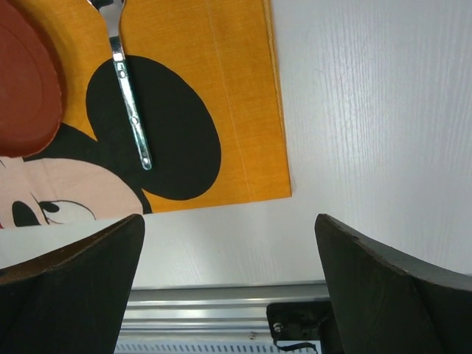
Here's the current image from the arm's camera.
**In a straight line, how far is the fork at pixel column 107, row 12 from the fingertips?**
About 22.7 cm.

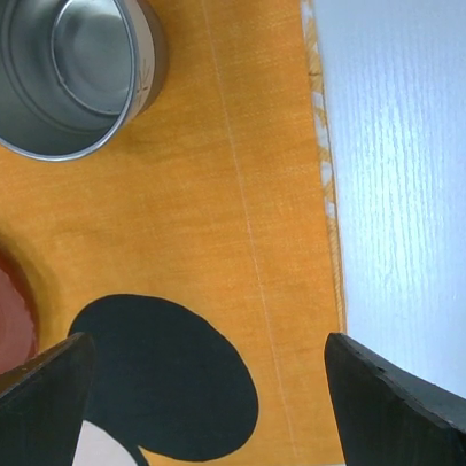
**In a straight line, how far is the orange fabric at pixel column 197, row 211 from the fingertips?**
About 13.7 cm.

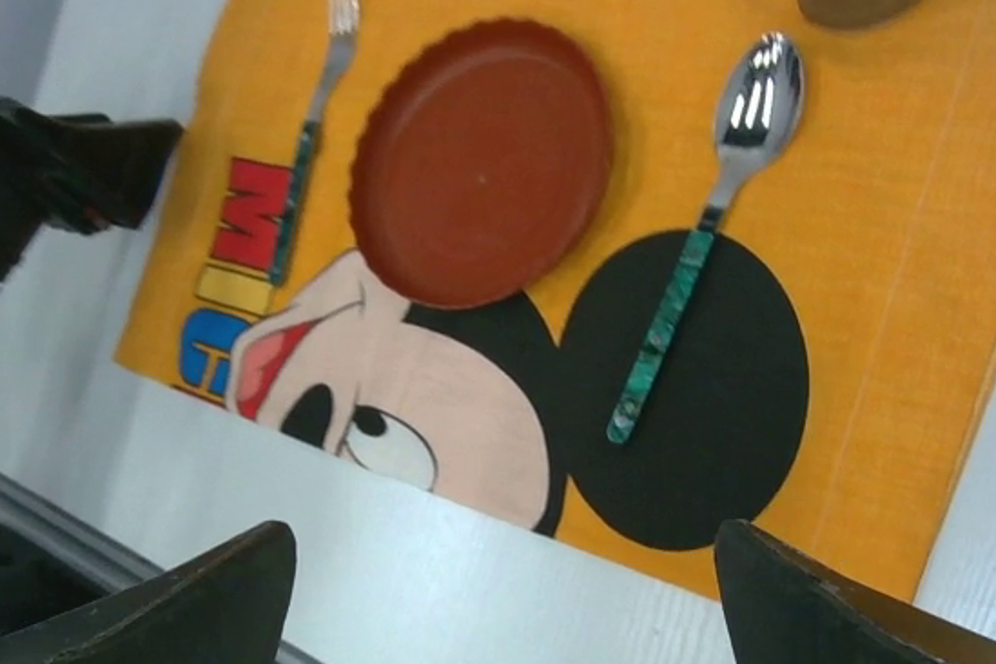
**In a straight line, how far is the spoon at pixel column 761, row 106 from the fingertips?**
About 29.1 cm.

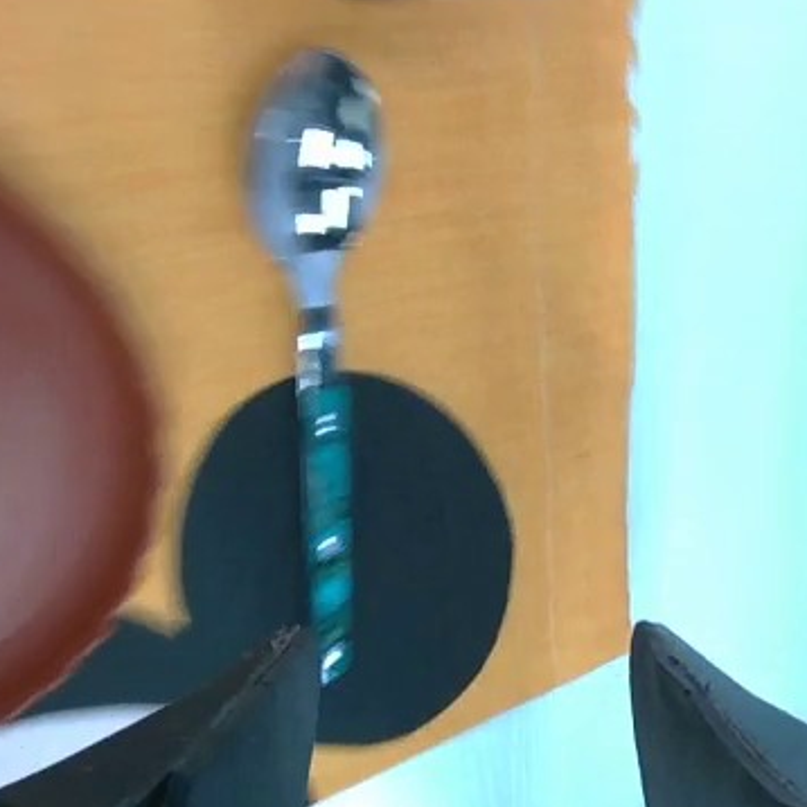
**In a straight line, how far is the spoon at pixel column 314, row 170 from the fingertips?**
About 16.2 cm.

